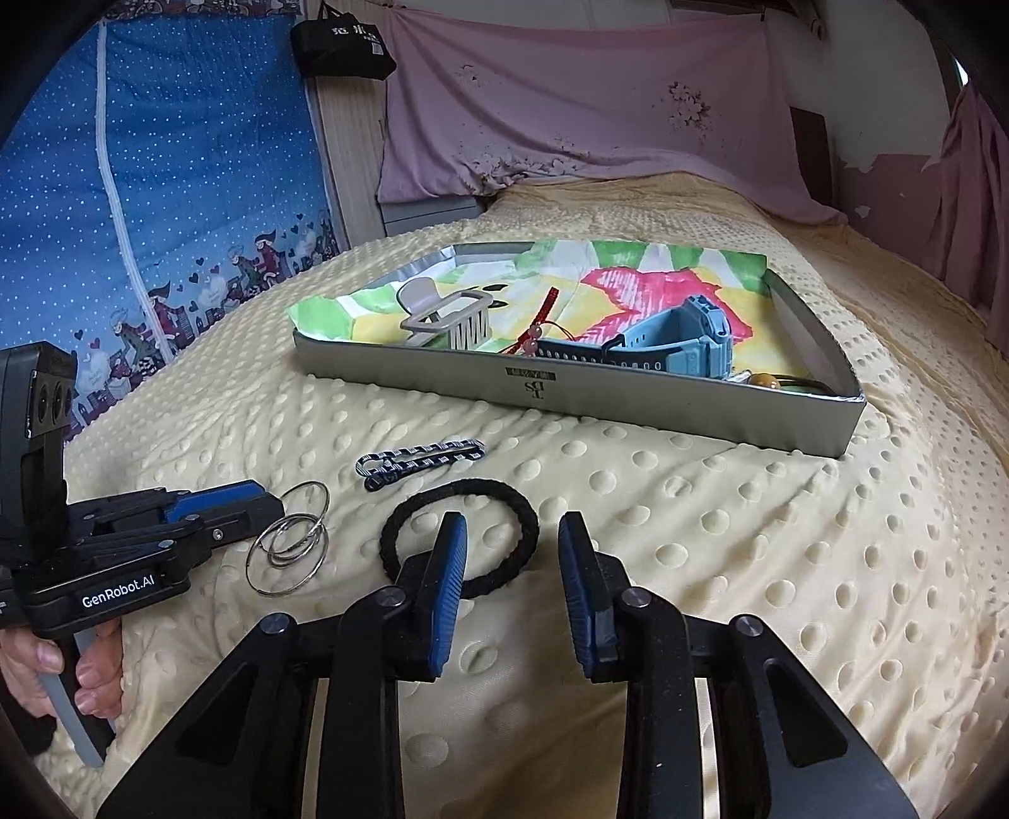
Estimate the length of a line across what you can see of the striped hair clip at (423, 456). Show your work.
Physical size: about 5.4 cm
Endpoints: (360, 476), (476, 440)
Size in pixels = sqrt((476 - 360)^2 + (476 - 440)^2) = 121 px
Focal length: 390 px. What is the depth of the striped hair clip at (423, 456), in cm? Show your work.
Depth = focal length * physical size / size in pixels = 390 * 5.4 / 121 = 17.4 cm
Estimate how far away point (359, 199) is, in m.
1.251
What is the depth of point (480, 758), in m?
0.070
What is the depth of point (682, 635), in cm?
6.3
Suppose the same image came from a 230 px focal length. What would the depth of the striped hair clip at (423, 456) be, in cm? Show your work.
Depth = focal length * physical size / size in pixels = 230 * 5.4 / 121 = 10.3 cm
